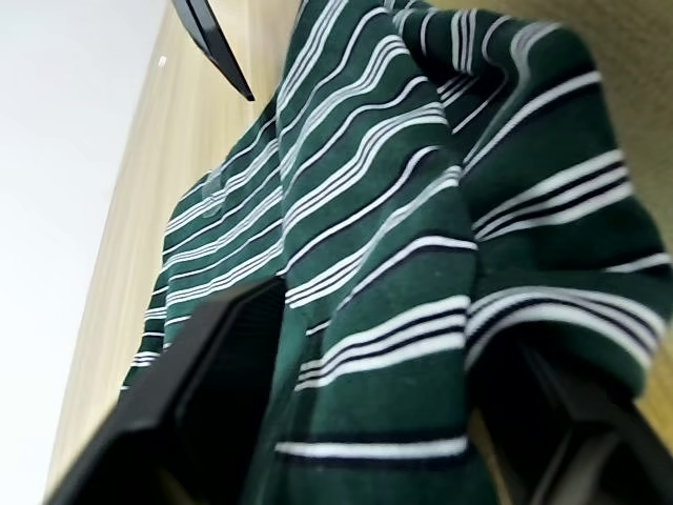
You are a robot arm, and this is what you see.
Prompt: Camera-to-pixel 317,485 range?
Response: 6.8 centimeters

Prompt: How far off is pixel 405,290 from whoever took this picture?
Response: 7.5 centimeters

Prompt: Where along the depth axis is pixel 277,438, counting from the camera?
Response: 7.8 centimeters

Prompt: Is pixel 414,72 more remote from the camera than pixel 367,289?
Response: yes

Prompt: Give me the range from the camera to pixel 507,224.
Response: 8.0 centimeters

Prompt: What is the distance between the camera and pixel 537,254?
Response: 7.5 centimeters

